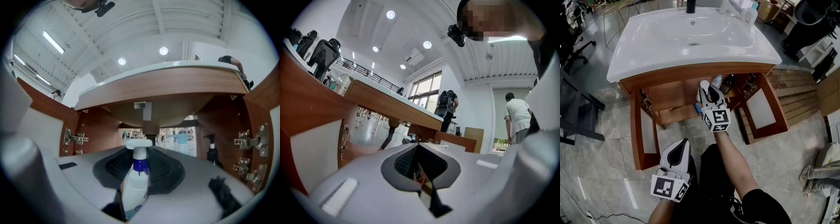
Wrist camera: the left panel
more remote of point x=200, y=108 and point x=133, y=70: point x=200, y=108
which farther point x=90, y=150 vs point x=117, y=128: point x=117, y=128
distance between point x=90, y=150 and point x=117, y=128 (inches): 10
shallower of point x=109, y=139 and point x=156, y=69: point x=156, y=69
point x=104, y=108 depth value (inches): 14
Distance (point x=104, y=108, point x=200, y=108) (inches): 21
